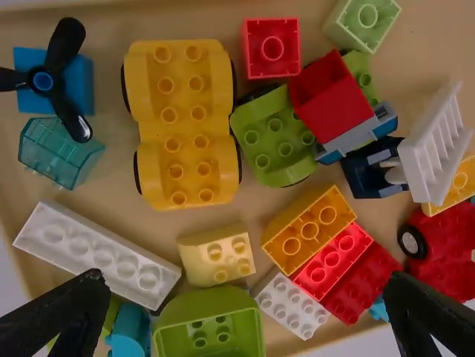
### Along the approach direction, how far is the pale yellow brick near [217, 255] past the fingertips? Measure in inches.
About 3.2 inches, forward only.

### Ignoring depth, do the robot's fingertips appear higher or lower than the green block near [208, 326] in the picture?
The robot's fingertips are higher in the picture.

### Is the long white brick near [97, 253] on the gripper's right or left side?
Left, that's it.

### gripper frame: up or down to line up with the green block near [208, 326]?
It's down in the gripper's frame.

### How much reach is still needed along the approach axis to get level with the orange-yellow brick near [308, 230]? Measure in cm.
9.8 centimetres from the fingertips.

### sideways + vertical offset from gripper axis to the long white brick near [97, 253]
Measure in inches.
Go 3.7 inches left and 1.9 inches down.

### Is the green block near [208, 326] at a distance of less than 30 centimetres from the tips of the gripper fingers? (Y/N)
Y

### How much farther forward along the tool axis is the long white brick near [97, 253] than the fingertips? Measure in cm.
Still 7.3 centimetres.

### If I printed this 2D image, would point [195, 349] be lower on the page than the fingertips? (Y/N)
Y.

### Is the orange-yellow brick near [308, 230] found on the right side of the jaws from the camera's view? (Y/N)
Y

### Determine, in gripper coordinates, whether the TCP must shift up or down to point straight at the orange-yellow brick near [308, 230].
Move down.

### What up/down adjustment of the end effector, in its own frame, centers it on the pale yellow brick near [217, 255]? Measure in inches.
Shift 2.2 inches down.

